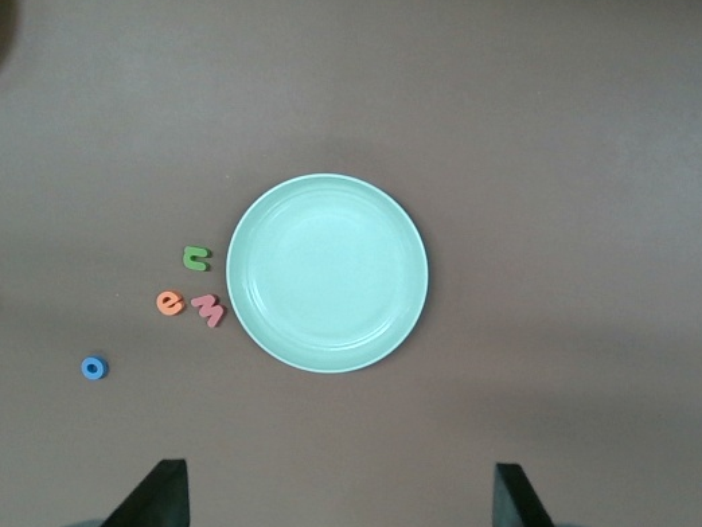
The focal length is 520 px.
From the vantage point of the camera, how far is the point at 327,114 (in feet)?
1.69

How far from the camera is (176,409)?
0.58 metres

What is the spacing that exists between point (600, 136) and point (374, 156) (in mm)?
218

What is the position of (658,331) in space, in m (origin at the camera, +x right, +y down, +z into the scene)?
(0.314, 0.069, 0.509)

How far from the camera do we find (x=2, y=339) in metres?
0.59

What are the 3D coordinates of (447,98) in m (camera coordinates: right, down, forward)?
(0.093, -0.158, 0.502)

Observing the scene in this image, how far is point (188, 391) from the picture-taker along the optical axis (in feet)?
1.89

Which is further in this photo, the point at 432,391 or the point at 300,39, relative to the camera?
the point at 432,391

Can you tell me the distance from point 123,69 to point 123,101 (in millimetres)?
31

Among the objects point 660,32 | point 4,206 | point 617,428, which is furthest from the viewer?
point 4,206

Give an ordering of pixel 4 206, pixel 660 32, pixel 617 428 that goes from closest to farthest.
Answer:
pixel 660 32, pixel 617 428, pixel 4 206

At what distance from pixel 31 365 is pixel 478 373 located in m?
0.49

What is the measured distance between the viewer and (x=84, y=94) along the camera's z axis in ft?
1.78

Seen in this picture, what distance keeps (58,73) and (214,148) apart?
173mm

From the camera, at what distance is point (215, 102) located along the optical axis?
1.730 feet

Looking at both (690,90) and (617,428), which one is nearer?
(690,90)

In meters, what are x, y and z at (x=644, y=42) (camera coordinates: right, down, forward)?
(0.274, -0.206, 0.475)

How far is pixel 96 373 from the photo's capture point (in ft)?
1.90

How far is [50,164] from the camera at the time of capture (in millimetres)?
556

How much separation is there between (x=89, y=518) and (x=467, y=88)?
63.8cm

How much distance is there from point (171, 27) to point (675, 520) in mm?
735

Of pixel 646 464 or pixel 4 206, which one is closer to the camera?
pixel 646 464

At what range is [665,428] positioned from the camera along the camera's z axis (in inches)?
20.52
